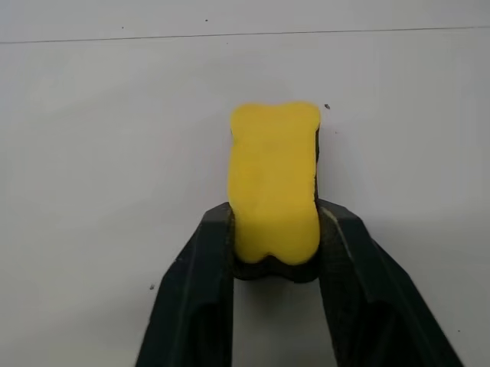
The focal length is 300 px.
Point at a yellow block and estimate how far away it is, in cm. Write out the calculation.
Pixel: (274, 183)
Opposite edges: (227, 183), (315, 183)
Size in the image = 315 − 227 = 88 px
Real size ≈ 2.6 cm
Depth = focal length × real size / size in the image = 300 × 2.6 / 88 = 8.9 cm
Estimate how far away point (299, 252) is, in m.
0.081
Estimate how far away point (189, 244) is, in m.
0.070
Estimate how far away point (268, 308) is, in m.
0.092
